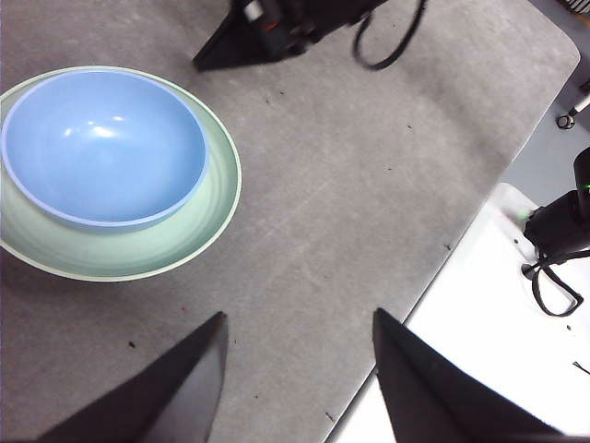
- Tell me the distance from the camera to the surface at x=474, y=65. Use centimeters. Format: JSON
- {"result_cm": 63.4}
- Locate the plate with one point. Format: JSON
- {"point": [217, 212]}
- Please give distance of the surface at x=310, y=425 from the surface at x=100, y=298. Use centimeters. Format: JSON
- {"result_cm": 18.3}
